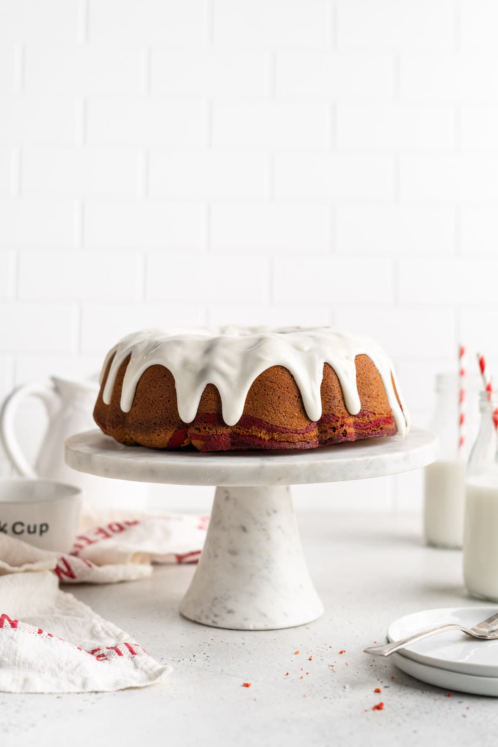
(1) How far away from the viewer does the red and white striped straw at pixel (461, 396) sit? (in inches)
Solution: 46.7 inches
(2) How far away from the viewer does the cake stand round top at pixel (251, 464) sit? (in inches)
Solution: 32.9 inches
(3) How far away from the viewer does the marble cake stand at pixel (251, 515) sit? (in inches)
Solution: 37.5 inches
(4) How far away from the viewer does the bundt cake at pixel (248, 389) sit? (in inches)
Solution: 34.5 inches
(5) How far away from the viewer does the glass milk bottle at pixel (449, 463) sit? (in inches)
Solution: 47.2 inches
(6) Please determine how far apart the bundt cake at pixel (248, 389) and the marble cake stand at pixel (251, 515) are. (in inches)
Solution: 5.1 inches
